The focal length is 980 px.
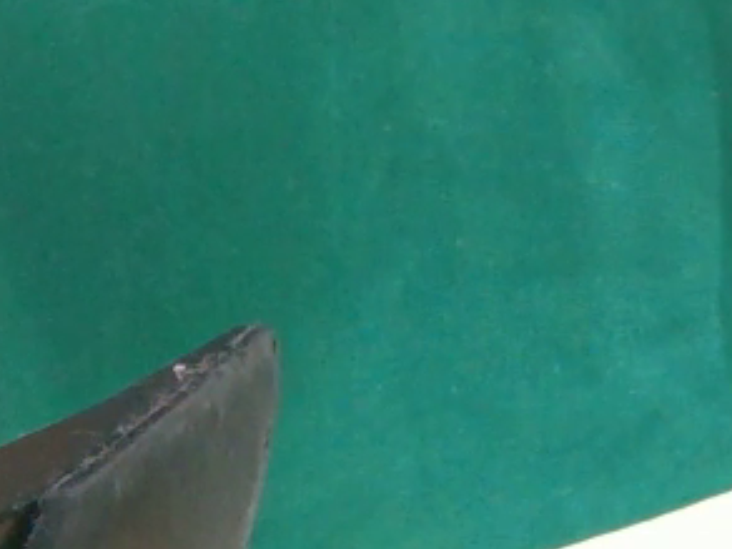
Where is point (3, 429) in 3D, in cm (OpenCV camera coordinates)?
(-7.8, 3.4, 22.9)

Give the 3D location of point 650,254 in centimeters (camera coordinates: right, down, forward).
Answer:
(8.0, -0.6, 26.9)

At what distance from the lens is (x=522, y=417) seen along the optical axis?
10.38 inches

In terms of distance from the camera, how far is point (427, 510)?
0.259 metres

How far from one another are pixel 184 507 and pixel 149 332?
121 millimetres

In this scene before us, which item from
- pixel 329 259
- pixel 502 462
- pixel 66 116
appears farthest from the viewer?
pixel 502 462

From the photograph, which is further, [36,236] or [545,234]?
[545,234]

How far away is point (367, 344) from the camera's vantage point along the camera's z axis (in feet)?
0.816

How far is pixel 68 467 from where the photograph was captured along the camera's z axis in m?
0.097

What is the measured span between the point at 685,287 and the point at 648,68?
6.4 cm

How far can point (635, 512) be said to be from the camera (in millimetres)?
277

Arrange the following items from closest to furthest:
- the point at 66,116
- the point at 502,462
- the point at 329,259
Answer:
the point at 66,116 → the point at 329,259 → the point at 502,462

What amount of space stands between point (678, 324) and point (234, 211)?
130mm

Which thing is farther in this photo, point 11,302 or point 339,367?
point 339,367

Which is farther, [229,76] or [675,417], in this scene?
[675,417]

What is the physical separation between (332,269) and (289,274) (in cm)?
1.0

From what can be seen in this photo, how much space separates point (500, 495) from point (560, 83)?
11.1 centimetres

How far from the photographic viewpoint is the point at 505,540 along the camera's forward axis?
266mm

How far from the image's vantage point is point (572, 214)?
0.260 meters

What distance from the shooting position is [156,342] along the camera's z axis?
0.235 meters

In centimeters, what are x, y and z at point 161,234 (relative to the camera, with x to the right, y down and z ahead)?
(-4.5, -0.9, 23.2)

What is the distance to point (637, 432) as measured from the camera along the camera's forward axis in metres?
0.275

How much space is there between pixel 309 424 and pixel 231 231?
51 millimetres
